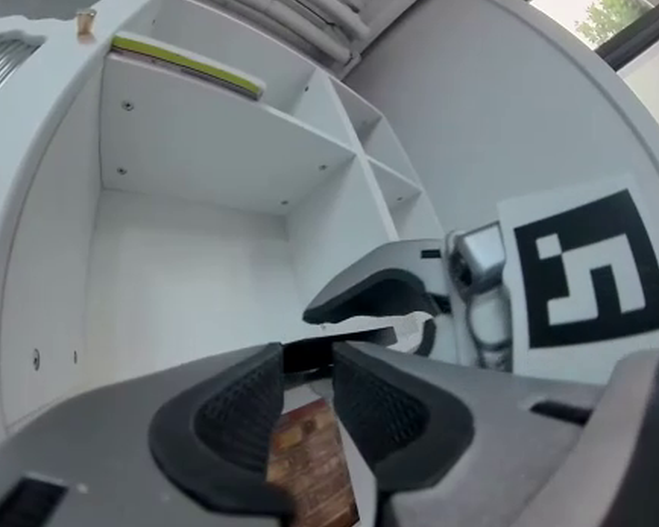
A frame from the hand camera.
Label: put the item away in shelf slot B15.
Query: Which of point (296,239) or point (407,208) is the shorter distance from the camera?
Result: That would be point (296,239).
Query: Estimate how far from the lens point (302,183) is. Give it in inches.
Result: 16.6 in or so.
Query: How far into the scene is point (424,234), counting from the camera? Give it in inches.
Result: Maybe 22.9 in.
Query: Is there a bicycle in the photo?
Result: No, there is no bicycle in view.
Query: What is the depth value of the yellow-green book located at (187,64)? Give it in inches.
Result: It's about 6.5 in away.
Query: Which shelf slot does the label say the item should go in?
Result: The label says it should go in shelf slot B15.
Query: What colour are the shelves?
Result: White
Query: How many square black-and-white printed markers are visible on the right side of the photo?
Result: One
